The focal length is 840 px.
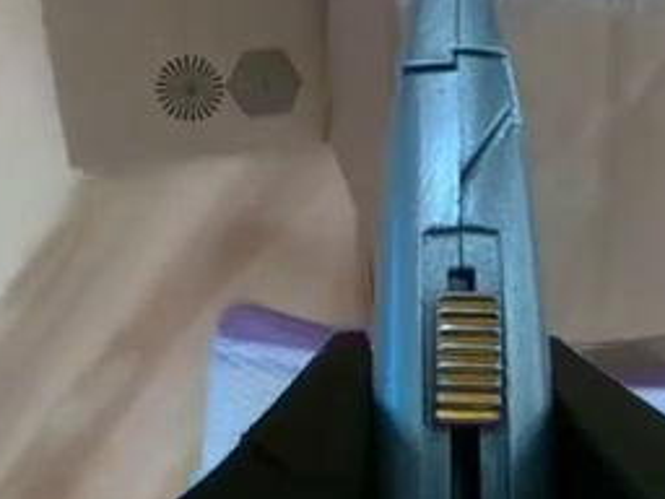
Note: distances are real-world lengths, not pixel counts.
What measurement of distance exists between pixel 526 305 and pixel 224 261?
19.1 cm

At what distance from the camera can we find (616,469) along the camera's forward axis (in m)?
0.07

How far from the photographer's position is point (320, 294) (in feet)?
0.90

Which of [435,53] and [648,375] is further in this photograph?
[648,375]

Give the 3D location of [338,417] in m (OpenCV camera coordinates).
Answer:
(0.001, 0.015, 0.078)

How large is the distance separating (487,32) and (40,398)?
22.8cm

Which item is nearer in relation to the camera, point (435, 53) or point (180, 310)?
point (435, 53)

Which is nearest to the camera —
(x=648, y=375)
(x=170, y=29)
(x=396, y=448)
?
(x=396, y=448)

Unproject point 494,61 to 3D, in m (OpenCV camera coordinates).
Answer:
(0.018, -0.021, 0.092)

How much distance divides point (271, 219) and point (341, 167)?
0.03 metres

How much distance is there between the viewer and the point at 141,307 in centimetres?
26.9

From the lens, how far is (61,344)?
27.1 cm

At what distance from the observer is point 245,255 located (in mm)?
266

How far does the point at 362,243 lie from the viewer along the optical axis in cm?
26.9

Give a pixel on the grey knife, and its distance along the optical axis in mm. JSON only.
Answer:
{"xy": [445, 154], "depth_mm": 88}

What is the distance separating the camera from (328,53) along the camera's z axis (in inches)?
9.61

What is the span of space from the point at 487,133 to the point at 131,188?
18.2 cm

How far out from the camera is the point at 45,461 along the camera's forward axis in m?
0.29
